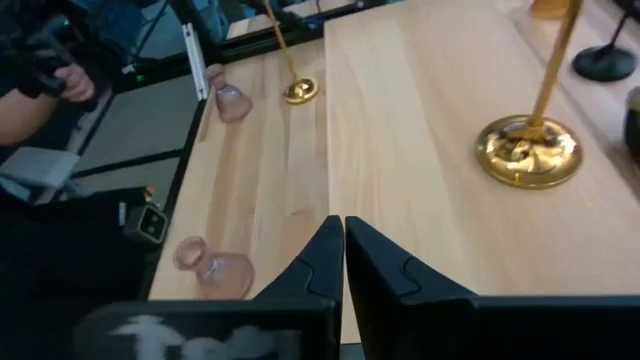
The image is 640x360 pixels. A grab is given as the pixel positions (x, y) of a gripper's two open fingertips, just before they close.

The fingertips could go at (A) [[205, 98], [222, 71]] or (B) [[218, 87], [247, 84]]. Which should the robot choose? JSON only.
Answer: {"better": "A", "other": "finger_hits_object"}

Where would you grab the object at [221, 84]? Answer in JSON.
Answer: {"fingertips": [[203, 88], [236, 80]]}

